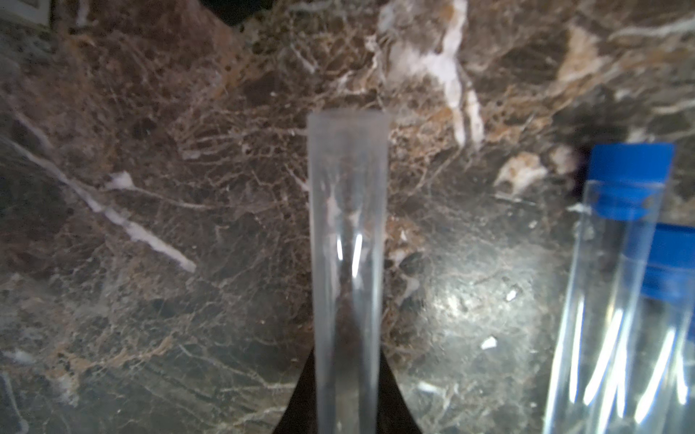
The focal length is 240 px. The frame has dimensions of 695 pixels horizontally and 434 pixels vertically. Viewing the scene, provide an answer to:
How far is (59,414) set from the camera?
0.12 m

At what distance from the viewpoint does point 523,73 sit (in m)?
0.08

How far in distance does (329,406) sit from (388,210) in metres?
0.06

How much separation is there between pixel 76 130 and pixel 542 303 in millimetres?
182

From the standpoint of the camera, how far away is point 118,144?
91mm

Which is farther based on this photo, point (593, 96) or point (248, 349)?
point (248, 349)

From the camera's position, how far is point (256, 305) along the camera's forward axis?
0.10 metres

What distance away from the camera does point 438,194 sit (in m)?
0.08

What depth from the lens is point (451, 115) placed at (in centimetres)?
8.0

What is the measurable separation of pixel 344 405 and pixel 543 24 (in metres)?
0.12

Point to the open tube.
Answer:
[348,225]

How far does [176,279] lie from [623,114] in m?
0.17

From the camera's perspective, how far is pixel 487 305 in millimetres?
88

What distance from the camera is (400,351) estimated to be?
94 mm

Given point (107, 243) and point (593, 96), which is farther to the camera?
point (107, 243)

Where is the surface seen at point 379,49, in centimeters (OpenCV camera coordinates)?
(1.2, -4.9, 7.8)

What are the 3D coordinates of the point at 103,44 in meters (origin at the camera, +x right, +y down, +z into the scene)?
(-0.084, -0.055, 0.086)
